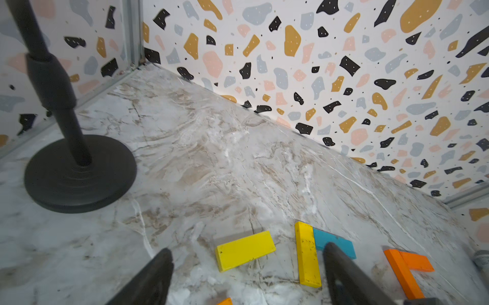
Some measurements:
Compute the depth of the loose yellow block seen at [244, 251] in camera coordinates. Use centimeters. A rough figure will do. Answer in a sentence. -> The loose yellow block seen at [244, 251] has a depth from the camera of 25 cm.
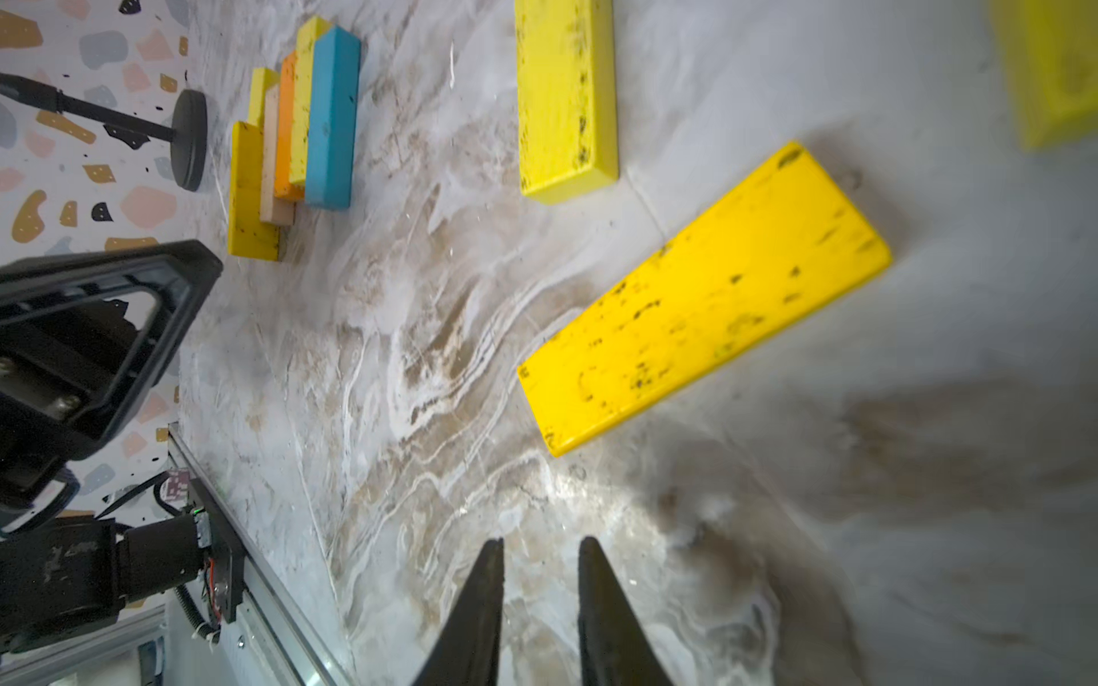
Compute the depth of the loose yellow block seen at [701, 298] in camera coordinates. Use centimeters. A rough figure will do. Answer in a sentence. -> The loose yellow block seen at [701, 298] has a depth from the camera of 9 cm.
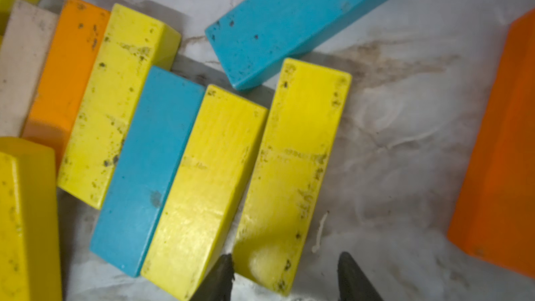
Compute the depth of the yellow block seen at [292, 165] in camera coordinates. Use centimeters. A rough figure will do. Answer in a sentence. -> The yellow block seen at [292, 165] has a depth from the camera of 10 cm.
